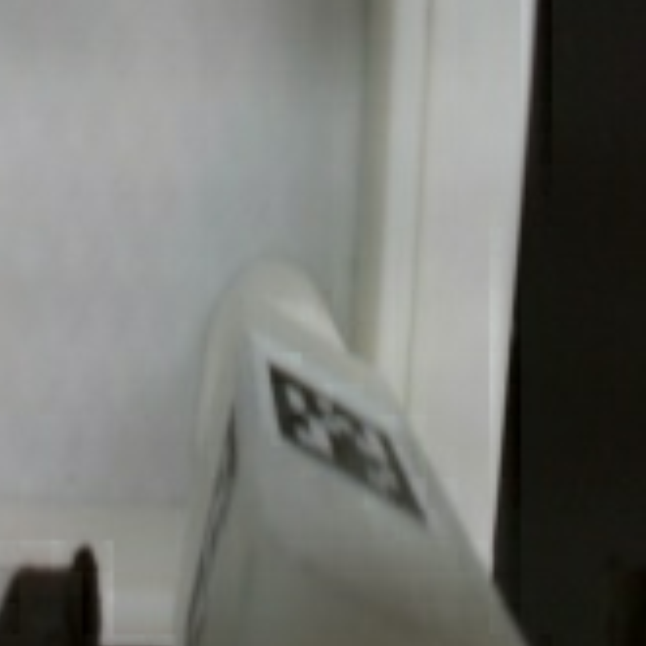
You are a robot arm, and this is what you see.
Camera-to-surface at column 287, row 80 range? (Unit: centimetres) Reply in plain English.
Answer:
14.0 centimetres from the camera.
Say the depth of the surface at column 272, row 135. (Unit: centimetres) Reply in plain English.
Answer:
Looks like 14.2 centimetres.
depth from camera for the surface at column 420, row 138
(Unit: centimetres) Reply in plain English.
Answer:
12.0 centimetres or so.
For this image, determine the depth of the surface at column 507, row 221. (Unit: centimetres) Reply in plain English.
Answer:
About 12.5 centimetres from the camera.
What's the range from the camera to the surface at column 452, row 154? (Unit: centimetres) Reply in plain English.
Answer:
The camera is 12.1 centimetres from the surface at column 452, row 154.
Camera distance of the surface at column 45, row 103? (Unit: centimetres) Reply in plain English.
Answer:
It's about 13.3 centimetres away.
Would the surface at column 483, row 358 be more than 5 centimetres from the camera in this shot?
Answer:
Yes
